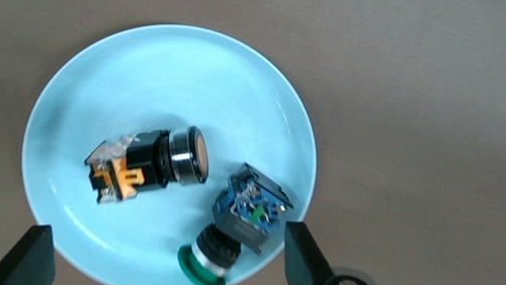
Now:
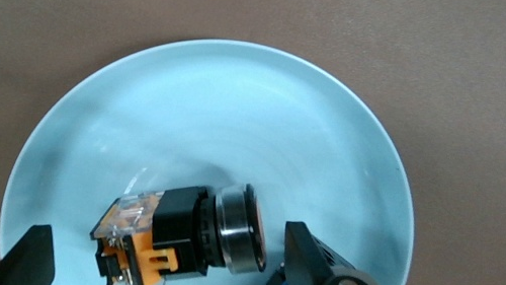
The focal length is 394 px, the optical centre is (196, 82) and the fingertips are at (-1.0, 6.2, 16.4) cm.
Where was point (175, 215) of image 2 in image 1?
[141, 148]
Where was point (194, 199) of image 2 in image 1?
[156, 137]
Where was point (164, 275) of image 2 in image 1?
[136, 187]
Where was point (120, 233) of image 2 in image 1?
[105, 160]
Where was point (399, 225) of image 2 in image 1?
[307, 155]
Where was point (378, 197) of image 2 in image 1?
[293, 134]
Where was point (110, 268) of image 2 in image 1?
[99, 184]
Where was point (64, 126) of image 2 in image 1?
[63, 88]
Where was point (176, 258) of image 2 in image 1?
[142, 175]
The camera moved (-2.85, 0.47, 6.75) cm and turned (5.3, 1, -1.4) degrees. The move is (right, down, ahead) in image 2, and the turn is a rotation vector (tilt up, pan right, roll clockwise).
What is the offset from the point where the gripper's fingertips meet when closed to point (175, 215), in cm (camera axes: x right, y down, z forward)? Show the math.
Same point in image 1: (141, 148)
Lens distortion: small
Corrected for the turn = (141, 148) rotated by (-5.3, -1, 1.4) degrees = (131, 185)
Disparity in x = 131 - 175 = -44 px
Pixels from centre = 131 - 196 = -65 px
Depth = (focal length * move right - pixels from centre * move ahead) / disparity = (394 * (-2.85) - (-65) * 6.75) / (-44) = (-1122.9 - (-438.75)) / (-44) = -684.15 / (-44) = 15.5 cm
Right of the camera = (x - centre x) * depth / focal length = (175 - 196) * 15.5 / 394 = -0.8 cm
Down from the camera = (y - centre y) * depth / focal length = (215 - 82) * 15.5 / 394 = 5.2 cm
Offset = (right, down, depth) - fingertips = (-0.8, 5.2, 15.5) - (-1.0, 6.2, 16.4) = (0.2, -1.0, -0.9) cm
Between the fingers? maybe
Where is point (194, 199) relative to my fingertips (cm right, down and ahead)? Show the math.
Same point in image 1: (156, 137)
Lens distortion: small
Corrected for the turn = (156, 137) rotated by (-5.3, -1, 1.4) degrees = (146, 174)
Disparity in x = 146 - 194 = -48 px
Pixels from centre = 146 - 196 = -50 px
Depth = (focal length * move right - pixels from centre * move ahead) / disparity = (394 * (-2.85) - (-50) * 6.75) / (-48) = (-1122.9 - (-337.5)) / (-48) = -785.4 / (-48) = 16.4 cm
Right of the camera = (x - centre x) * depth / focal length = (194 - 196) * 16.4 / 394 = -0.1 cm
Down from the camera = (y - centre y) * depth / focal length = (199 - 82) * 16.4 / 394 = 4.9 cm
Offset = (right, down, depth) - fingertips = (-0.1, 4.9, 16.4) - (-1.0, 6.2, 16.4) = (0.9, -1.3, 0.0) cm
Between the fingers? maybe
